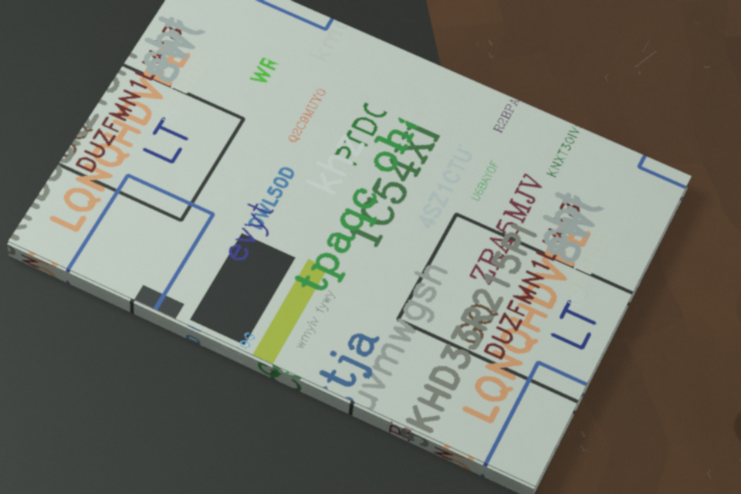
Taking 80 centimeters as the threshold, is the book located at (356, 227) beyond it from the camera? Answer in JSON.
=> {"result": true}
how far is the book located at (356, 227) from the point at (512, 448) in real life
Answer in cm. Answer in JSON.
=> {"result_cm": 12}
how far apart the point at (211, 48) and the point at (538, 459)
Answer in cm. Answer in JSON.
=> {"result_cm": 23}
